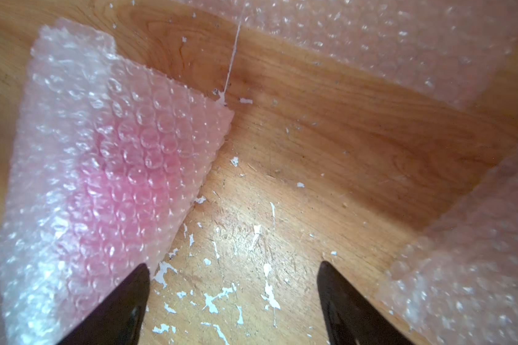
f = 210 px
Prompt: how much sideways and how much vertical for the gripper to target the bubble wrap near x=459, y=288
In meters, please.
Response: right by 0.124 and down by 0.024

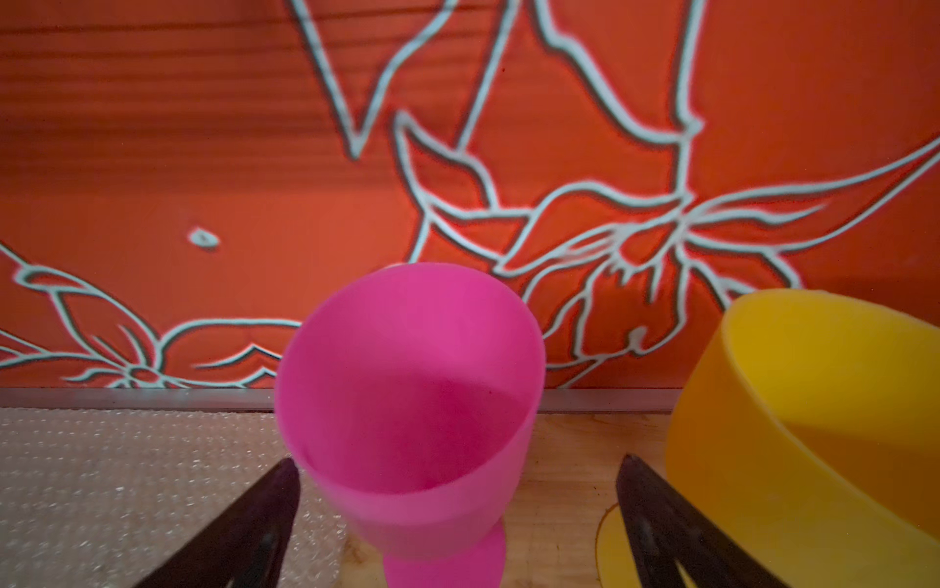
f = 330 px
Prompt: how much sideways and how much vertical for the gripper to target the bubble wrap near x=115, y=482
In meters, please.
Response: left by 0.250 and down by 0.133

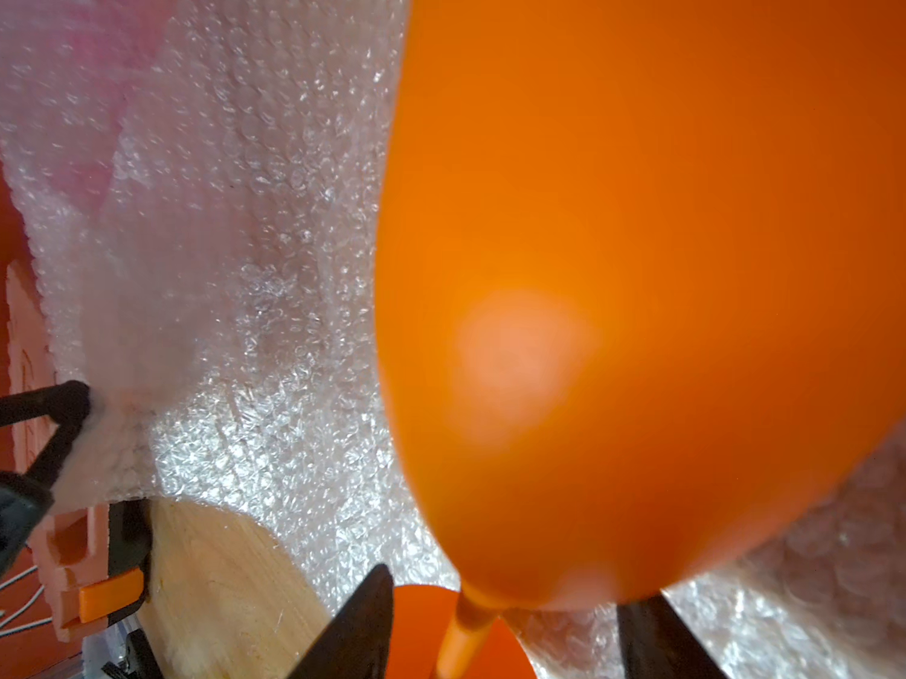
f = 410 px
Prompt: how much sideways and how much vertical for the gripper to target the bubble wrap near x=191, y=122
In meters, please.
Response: left by 0.160 and up by 0.095

